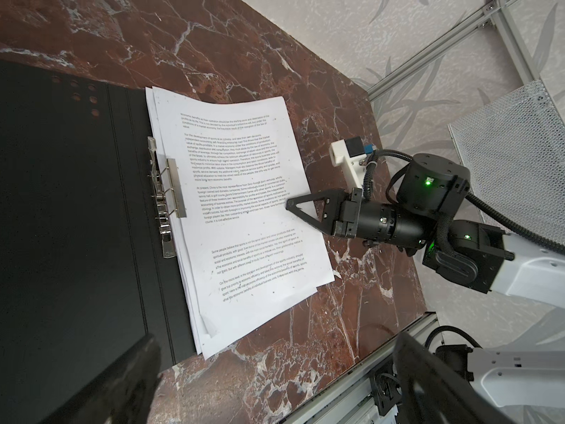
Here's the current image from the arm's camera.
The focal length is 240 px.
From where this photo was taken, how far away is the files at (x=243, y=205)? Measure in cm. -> about 35.7 cm
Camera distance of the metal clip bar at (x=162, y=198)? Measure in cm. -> about 27.7 cm
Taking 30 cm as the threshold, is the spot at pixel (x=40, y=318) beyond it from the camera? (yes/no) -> no
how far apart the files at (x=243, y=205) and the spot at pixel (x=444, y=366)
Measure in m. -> about 0.307 m
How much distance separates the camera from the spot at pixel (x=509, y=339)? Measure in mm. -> about 623 mm
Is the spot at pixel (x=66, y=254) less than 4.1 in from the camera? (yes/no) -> no
